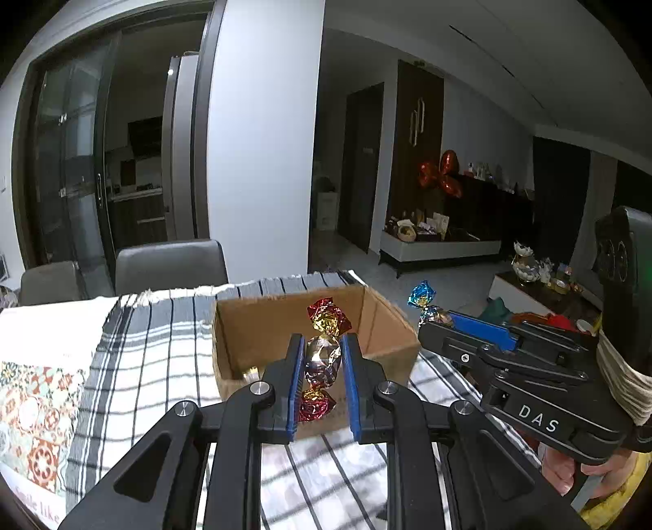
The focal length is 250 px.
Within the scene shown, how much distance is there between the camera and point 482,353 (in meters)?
0.103

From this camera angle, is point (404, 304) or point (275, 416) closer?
point (275, 416)

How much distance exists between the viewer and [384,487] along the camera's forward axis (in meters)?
0.223

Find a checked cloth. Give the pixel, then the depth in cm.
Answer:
(162, 347), 41.3 cm

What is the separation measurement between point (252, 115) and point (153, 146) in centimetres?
258.1

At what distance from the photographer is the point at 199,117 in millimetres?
989

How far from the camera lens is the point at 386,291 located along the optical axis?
218.6 cm

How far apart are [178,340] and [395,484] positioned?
0.510 meters

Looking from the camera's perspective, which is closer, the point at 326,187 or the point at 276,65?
the point at 276,65

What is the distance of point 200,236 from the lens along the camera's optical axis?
128.4 centimetres

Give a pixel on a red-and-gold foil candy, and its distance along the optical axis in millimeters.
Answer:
(321, 359), 112 millimeters

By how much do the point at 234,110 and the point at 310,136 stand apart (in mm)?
451

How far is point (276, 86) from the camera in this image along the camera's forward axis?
1.036m

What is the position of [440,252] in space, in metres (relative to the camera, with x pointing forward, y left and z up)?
(2.482, -1.260, 0.262)

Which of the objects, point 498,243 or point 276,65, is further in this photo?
point 498,243

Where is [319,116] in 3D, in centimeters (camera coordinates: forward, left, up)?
(318.8, 5.7, 239.9)

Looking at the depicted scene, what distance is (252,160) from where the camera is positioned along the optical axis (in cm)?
119.6

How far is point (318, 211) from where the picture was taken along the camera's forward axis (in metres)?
3.515

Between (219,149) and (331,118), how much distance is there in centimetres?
270.4
